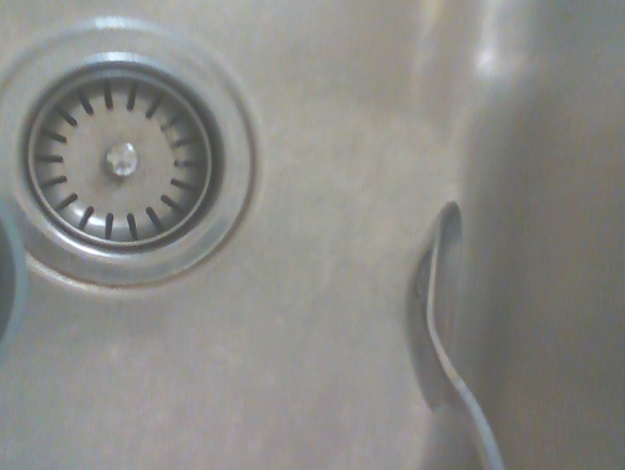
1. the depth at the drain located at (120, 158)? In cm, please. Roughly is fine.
Approximately 34 centimeters.
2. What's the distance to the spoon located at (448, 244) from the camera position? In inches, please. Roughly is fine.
Approximately 14 inches.
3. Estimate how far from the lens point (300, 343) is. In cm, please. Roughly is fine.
Approximately 35 centimeters.
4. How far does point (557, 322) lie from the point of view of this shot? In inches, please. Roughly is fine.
Approximately 13 inches.
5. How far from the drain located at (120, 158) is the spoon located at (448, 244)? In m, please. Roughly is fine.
Approximately 0.16 meters.
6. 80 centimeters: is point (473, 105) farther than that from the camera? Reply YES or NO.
NO.
